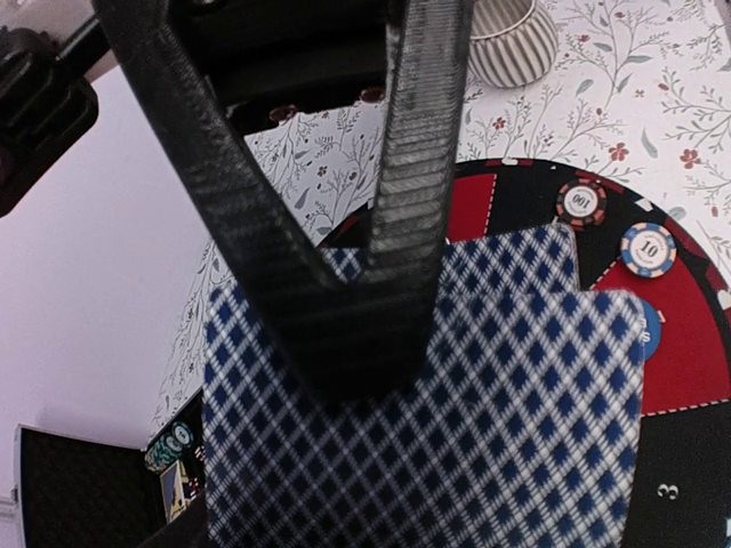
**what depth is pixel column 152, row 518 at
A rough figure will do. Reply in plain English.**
Pixel column 152, row 518 has a depth from the camera of 42 centimeters.

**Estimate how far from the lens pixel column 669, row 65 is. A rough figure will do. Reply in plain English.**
Pixel column 669, row 65 sits 25 centimeters from the camera.

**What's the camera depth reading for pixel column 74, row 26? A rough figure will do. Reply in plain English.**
From where the picture was taken, pixel column 74, row 26 is about 6 centimeters away.

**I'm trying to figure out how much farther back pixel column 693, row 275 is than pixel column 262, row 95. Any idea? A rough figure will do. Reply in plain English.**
The depth of pixel column 693, row 275 exceeds that of pixel column 262, row 95 by 13 centimeters.

